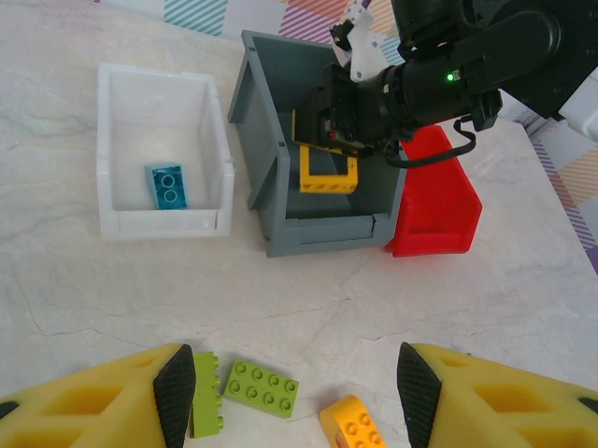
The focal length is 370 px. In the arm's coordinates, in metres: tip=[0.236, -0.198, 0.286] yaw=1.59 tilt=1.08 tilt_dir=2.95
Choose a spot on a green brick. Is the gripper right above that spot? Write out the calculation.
Green brick: pixel (260, 387)
Where the gripper would land: (176, 435)
Gap right in the picture ≈ 0.064 m
Gap up in the picture ≈ 0.038 m
Picture right, in the arm's axes = (cos(yaw), sin(yaw)) = (cos(1.59), sin(1.59)) = (-0.019, 1.000)
Picture up, in the arm's axes = (-sin(yaw), cos(yaw)) = (-1.000, -0.019)
Move = gap right · picture right + gap up · picture up = 0.064 · (-0.019, 1.000) + 0.038 · (-1.000, -0.019) = (-0.039, 0.063) m
New position = tip + move = (0.236, -0.198) + (-0.039, 0.063) = (0.197, -0.135) m
Length of the move = √((-0.039)² + 0.063²) = 0.074 m
Lined up (within 0.02 m)? 0.074 ≥ 0.02, so no
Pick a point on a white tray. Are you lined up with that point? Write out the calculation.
White tray: pixel (163, 222)
Where the gripper would land: (176, 435)
Gap right in the picture ≈ -0.046 m
Gap up in the picture ≈ 0.174 m
Picture right, in the arm's axes = (cos(yaw), sin(yaw)) = (cos(1.59), sin(1.59)) = (-0.019, 1.000)
Picture up, in the arm's axes = (-sin(yaw), cos(yaw)) = (-1.000, -0.019)
Move = gap right · picture right + gap up · picture up = -0.046 · (-0.019, 1.000) + 0.174 · (-1.000, -0.019) = (-0.173, -0.049) m
New position = tip + move = (0.236, -0.198) + (-0.173, -0.049) = (0.063, -0.247) m
Length of the move = √((-0.173)² + (-0.049)²) = 0.180 m
Lined up (within 0.02 m)? 0.180 ≥ 0.02, so no
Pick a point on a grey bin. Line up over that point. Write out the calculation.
Grey bin: pixel (254, 131)
Where the gripper would land: (176, 435)
Gap right in the picture ≈ 0.029 m
Gap up in the picture ≈ 0.302 m
Picture right, in the arm's axes = (cos(yaw), sin(yaw)) = (cos(1.59), sin(1.59)) = (-0.019, 1.000)
Picture up, in the arm's axes = (-sin(yaw), cos(yaw)) = (-1.000, -0.019)
Move = gap right · picture right + gap up · picture up = 0.029 · (-0.019, 1.000) + 0.302 · (-1.000, -0.019) = (-0.303, 0.023) m
New position = tip + move = (0.236, -0.198) + (-0.303, 0.023) = (-0.067, -0.175) m
Length of the move = √((-0.303)² + 0.023²) = 0.304 m
Lined up before moving (within 0.02 m)? 0.304 ≥ 0.02, so no
